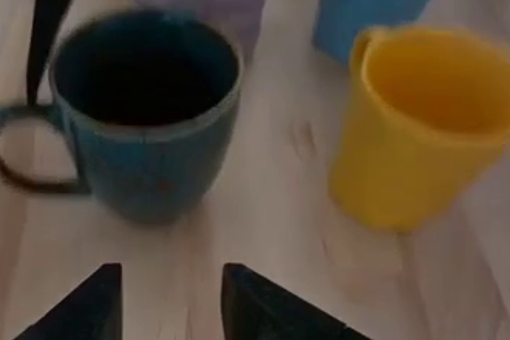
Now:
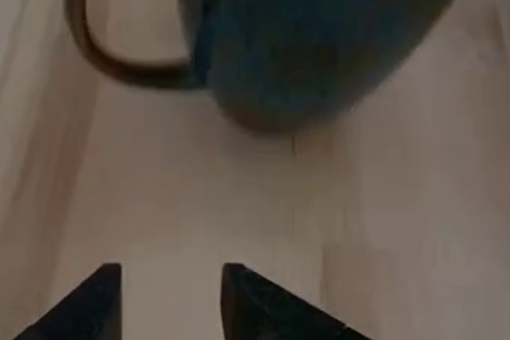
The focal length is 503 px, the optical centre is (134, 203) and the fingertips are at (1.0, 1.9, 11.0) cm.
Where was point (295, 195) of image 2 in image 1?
[169, 268]
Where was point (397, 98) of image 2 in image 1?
[238, 186]
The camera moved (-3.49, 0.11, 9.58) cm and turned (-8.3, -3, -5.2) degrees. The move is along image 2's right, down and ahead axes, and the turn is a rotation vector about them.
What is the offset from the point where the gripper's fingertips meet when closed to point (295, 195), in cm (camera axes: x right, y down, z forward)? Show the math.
Same point in image 1: (169, 268)
Lens distortion: small
With the camera's turn undone = (169, 268) rotated by (8.3, 3, 5.2) degrees = (192, 199)
Shift in x = 192 - 295 = -103 px
Pixels from centre = 192 - 134 = 58 px
Depth = (focal length * move right - pixels from centre * move ahead) / shift = (503 * (-3.49) - 58 * 9.58) / (-103) = (-1755.47 - 555.64) / (-103) = -2311.11 / (-103) = 22.4 cm
Right of the camera = (x - centre x) * depth / focal length = (295 - 134) * 22.4 / 503 = 7.2 cm
Down from the camera = (y - centre y) * depth / focal length = (195 - 203) * 22.4 / 503 = -0.4 cm
From the fingertips = (right, down, depth) - fingertips = (7.2, -0.4, 22.4) - (1.0, 1.9, 11.0) = (6.2, -2.3, 11.4) cm
Is that point where the fingertips would close? no
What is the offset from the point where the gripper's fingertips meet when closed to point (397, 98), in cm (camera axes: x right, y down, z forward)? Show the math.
Same point in image 1: (238, 186)
Lens distortion: small
With the camera's turn undone = (238, 186) rotated by (8.3, 3, 5.2) degrees = (272, 123)
Shift in x = 272 - 397 = -125 px
Pixels from centre = 272 - 134 = 138 px
Depth = (focal length * move right - pixels from centre * move ahead) / shift = (503 * (-3.49) - 138 * 9.58) / (-125) = (-1755.47 - 1322.04) / (-125) = -3077.51 / (-125) = 24.6 cm
Right of the camera ≈ 13.0 cm
Down from the camera ≈ -5.2 cm
From the fingertips = (right, down, depth) - fingertips = (13.0, -5.2, 24.6) - (1.0, 1.9, 11.0) = (12.0, -7.1, 13.6) cm
Is that point where the fingertips would close? no
